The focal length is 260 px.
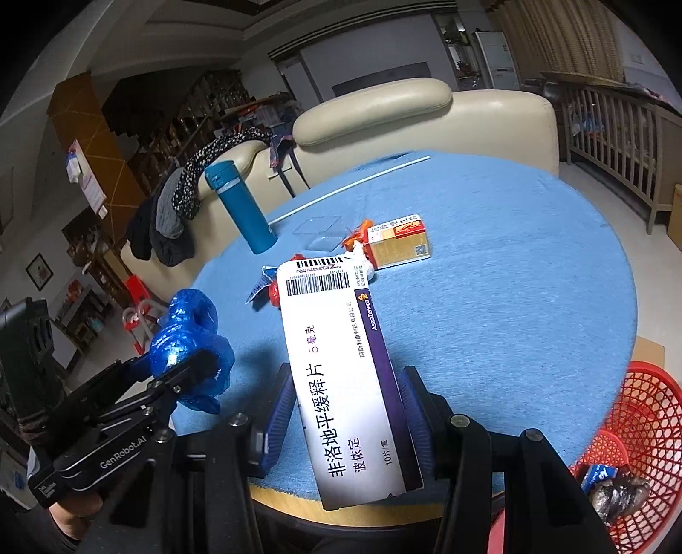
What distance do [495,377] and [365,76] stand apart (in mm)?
4737

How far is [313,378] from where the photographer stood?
0.11 meters

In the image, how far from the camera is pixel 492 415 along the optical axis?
17.2cm

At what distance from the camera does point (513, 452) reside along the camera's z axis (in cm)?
6.3

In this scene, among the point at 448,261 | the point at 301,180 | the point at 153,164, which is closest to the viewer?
the point at 448,261

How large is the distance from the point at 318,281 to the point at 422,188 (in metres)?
0.47

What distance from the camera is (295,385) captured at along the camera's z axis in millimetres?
109

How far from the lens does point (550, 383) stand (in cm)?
16.4

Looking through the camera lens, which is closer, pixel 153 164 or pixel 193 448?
pixel 193 448

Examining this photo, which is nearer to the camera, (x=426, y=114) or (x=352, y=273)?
(x=352, y=273)

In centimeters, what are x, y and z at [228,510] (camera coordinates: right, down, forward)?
(-2.7, 4.9, 4.2)

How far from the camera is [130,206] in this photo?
1.56m

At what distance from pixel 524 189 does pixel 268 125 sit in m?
3.44

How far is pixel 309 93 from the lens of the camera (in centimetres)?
343.7

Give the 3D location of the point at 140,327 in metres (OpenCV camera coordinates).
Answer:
(-1.914, 0.252, 1.907)

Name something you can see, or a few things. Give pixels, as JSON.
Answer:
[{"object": "red mesh basket", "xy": [639, 434]}]

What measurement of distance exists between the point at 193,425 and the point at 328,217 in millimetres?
475

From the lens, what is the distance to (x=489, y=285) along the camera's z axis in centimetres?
26.5
